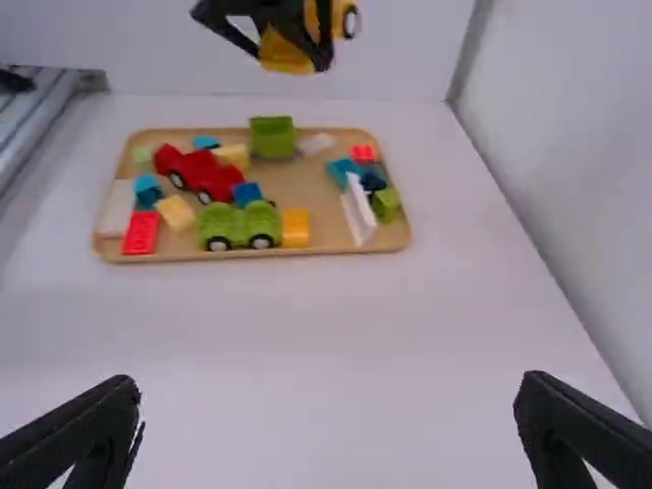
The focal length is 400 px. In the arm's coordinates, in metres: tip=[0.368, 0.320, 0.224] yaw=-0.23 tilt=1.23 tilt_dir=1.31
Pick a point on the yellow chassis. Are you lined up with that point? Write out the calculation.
Yellow chassis: at (287, 52)
Going straight down, the gripper lands: below the picture
Error right in the picture ≈ -0.032 m
Error up in the picture ≈ 0.302 m
Picture right, in the arm's axes = (cos(yaw), sin(yaw)) = (cos(-0.23), sin(-0.23)) = (0.974, -0.228)
Picture up, in the arm's axes = (-sin(yaw), cos(yaw)) = (0.228, 0.974)
Move = error right × picture right + error up × picture up = -0.032 × (0.974, -0.228) + 0.302 × (0.228, 0.974) = (0.038, 0.301) m
New position = tip + move = (0.368, 0.320) + (0.038, 0.301) = (0.406, 0.621) m
Distance to move = √(0.038² + 0.301²) = 0.303 m
Lined up (within 0.02 m)? 0.303 ≥ 0.02, so no
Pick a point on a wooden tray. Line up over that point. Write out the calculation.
Wooden tray: at (336, 242)
Going straight down, the gripper lands: below the picture
Error right in the picture ≈ 0.032 m
Error up in the picture ≈ 0.310 m
Picture right, in the arm's axes = (cos(yaw), sin(yaw)) = (cos(-0.23), sin(-0.23)) = (0.974, -0.228)
Picture up, in the arm's axes = (-sin(yaw), cos(yaw)) = (0.228, 0.974)
Move = error right × picture right + error up × picture up = 0.032 × (0.974, -0.228) + 0.310 × (0.228, 0.974) = (0.102, 0.295) m
New position = tip + move = (0.368, 0.320) + (0.102, 0.295) = (0.470, 0.615) m
Distance to move = √(0.102² + 0.295²) = 0.312 m
Lined up before moving (within 0.02 m)? 0.312 ≥ 0.02, so no
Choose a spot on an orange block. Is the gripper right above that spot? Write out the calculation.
Orange block: at (295, 228)
Going straight down, the gripper lands: below the picture
Error right in the picture ≈ -0.018 m
Error up in the picture ≈ 0.310 m
Picture right, in the arm's axes = (cos(yaw), sin(yaw)) = (cos(-0.23), sin(-0.23)) = (0.974, -0.228)
Picture up, in the arm's axes = (-sin(yaw), cos(yaw)) = (0.228, 0.974)
Move = error right × picture right + error up × picture up = -0.018 × (0.974, -0.228) + 0.310 × (0.228, 0.974) = (0.053, 0.306) m
New position = tip + move = (0.368, 0.320) + (0.053, 0.306) = (0.421, 0.626) m
Distance to move = √(0.053² + 0.306²) = 0.311 m
Lined up (within 0.02 m)? 0.311 ≥ 0.02, so no
